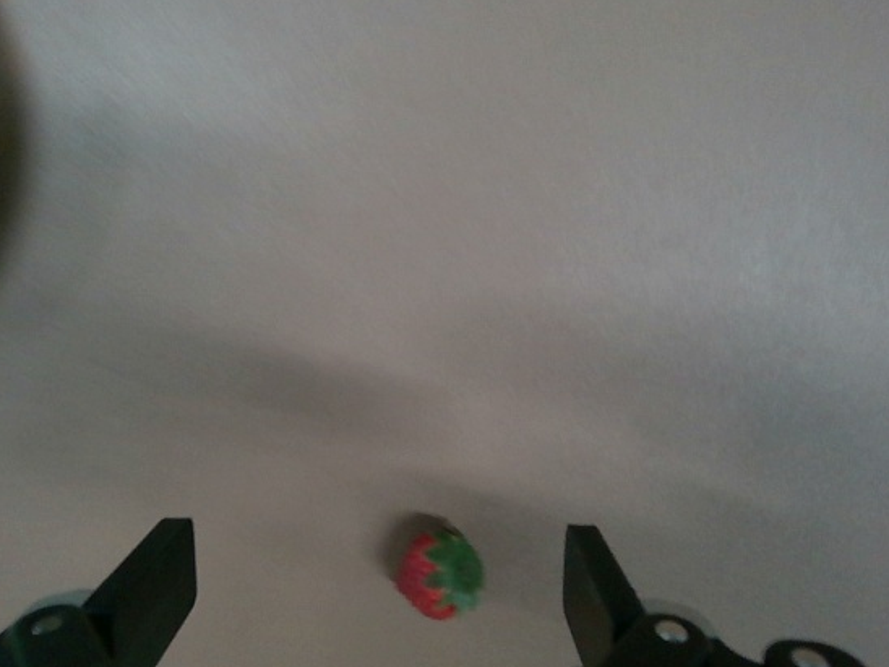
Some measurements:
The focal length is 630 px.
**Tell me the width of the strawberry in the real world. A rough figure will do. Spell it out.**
Three centimetres

